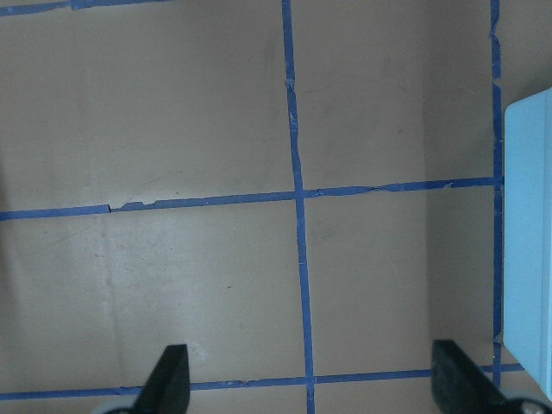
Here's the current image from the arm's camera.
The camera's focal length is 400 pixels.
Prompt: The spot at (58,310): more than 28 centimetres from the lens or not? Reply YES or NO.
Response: YES

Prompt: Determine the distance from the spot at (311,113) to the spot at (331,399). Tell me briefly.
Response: Roughly 36.5 centimetres in a straight line.

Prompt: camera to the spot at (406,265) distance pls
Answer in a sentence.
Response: The depth is 49.5 centimetres.

